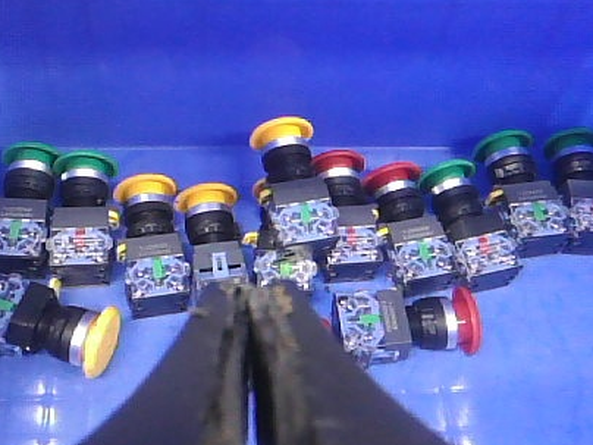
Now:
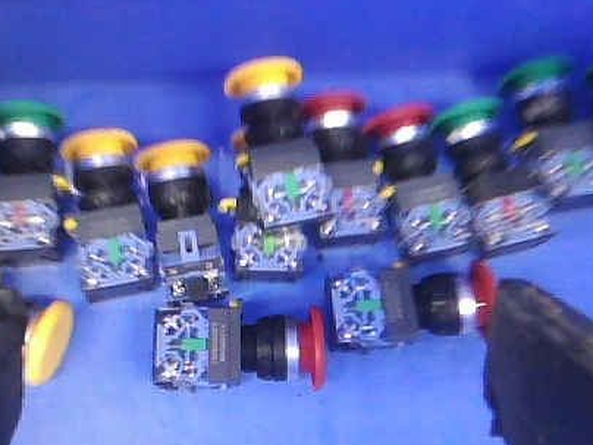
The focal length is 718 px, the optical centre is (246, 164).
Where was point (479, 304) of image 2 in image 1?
[461, 322]
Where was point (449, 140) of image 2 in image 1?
[434, 190]
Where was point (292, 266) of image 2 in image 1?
[305, 287]
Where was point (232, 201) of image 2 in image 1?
[254, 235]
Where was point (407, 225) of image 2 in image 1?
[400, 257]
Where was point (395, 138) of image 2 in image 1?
[389, 188]
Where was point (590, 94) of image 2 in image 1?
[548, 162]
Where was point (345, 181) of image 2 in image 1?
[348, 221]
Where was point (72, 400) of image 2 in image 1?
[115, 397]
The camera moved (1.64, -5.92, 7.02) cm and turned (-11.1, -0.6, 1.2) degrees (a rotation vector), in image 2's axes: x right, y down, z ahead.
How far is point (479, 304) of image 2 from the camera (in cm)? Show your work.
Match in image 1: (461, 322)
Lens distortion: small
With the camera's turn undone = (461, 322) rotated by (11.1, 0.6, -1.2) degrees = (466, 176)
Parallax in y = 176 - 304 = -128 px
Pixels from centre = 176 - 164 = 12 px
Depth = (focal length × move down - pixels from centre × move ahead) / parallax = (718 × (-5.92) - 12 × 7.02) / (-128) = (-4250.56 - 84.24) / (-128) = -4334.8 / (-128) = 33.9 cm
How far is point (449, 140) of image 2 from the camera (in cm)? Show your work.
Match in image 1: (434, 190)
Lens distortion: small
With the camera's turn undone = (434, 190) rotated by (11.1, 0.6, -1.2) degrees = (444, 46)
Parallax in y = 46 - 140 = -94 px
Pixels from centre = 46 - 164 = -118 px
Depth = (focal length × move down - pixels from centre × move ahead) / parallax = (718 × (-5.92) - (-118) × 7.02) / (-94) = (-4250.56 - (-828.36)) / (-94) = -3422.2 / (-94) = 36.4 cm
